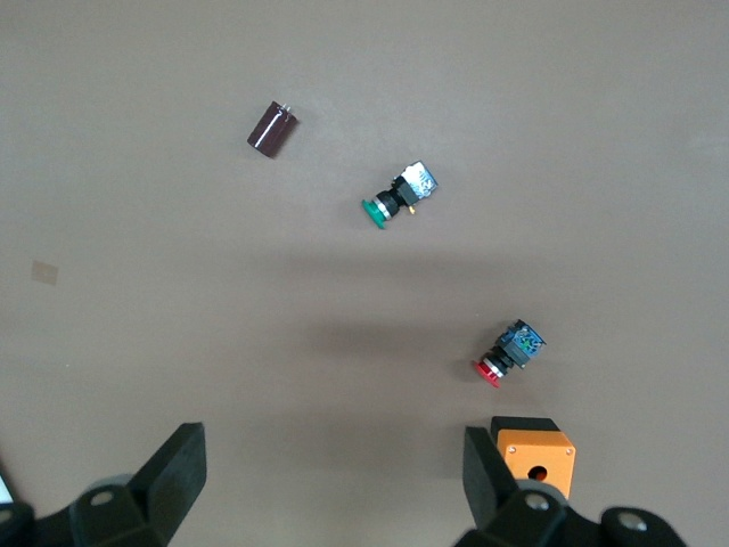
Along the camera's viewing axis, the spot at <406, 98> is 47 cm out.
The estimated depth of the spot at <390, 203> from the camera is 47 cm.
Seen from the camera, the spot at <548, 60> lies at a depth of 46 cm.
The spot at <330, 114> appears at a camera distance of 48 cm.
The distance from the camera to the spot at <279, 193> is 49 cm.
